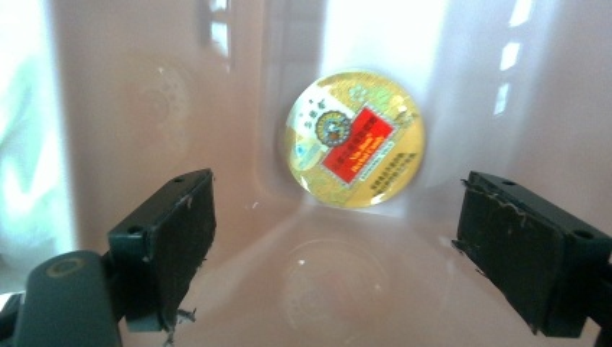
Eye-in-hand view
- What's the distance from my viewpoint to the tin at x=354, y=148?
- 16 centimeters
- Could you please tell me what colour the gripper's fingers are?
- The gripper's fingers are black.
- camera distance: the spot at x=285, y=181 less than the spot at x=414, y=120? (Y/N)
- N
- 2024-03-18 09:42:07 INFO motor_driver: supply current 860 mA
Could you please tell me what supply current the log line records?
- 860 mA
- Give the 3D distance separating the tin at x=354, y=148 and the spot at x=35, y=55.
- 18 centimeters
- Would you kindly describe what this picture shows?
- A round, mostly gold tin with a red label lies in a pale pinkish plastic container, with two dark gripper fingers reaching in from the lower left and right.
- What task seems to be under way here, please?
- The gripper seems to be either about to pick up a round tin from a plastic container or to have just put it there.
